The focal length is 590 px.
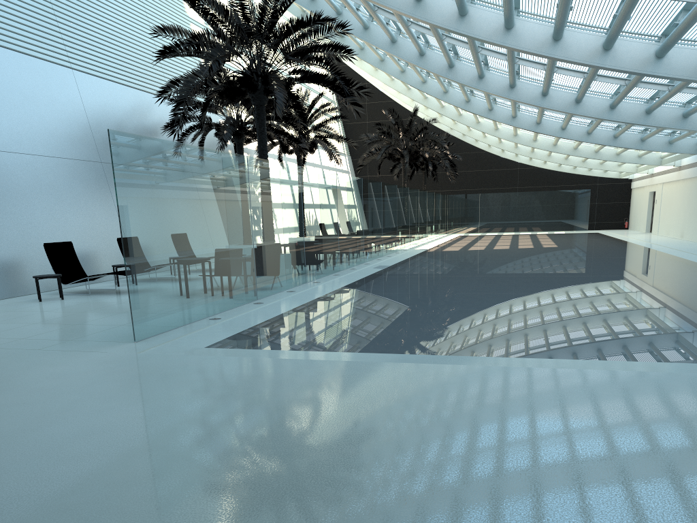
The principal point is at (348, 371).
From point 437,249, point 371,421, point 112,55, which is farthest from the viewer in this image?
point 437,249

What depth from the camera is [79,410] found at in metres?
5.08

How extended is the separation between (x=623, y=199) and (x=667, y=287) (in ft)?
103

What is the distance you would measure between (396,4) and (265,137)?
160 inches

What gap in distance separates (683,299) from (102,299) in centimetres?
1116

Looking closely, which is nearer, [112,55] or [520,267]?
[520,267]

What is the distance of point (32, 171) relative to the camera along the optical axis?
14.4 metres

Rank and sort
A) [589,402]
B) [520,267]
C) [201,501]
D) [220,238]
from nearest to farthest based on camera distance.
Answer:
[201,501] < [589,402] < [220,238] < [520,267]

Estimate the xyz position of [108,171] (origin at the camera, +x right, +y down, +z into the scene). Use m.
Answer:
(-6.91, -5.76, 17.09)

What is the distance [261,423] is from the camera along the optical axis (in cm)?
462

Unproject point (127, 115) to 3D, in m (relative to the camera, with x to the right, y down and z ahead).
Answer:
(-6.87, -7.97, 18.45)

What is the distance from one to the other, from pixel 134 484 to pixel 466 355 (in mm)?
4200

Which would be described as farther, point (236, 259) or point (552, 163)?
point (552, 163)

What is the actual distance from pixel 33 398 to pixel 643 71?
1188cm

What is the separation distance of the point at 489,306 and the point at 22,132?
39.5ft

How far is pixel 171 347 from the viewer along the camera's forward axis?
762cm

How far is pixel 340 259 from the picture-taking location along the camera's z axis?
1682 cm

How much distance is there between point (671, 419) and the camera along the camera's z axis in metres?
4.43

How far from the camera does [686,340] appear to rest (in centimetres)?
715

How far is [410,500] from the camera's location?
10.9 ft

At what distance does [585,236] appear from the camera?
3300cm

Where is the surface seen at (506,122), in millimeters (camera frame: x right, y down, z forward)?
(6156, -9685, 23086)
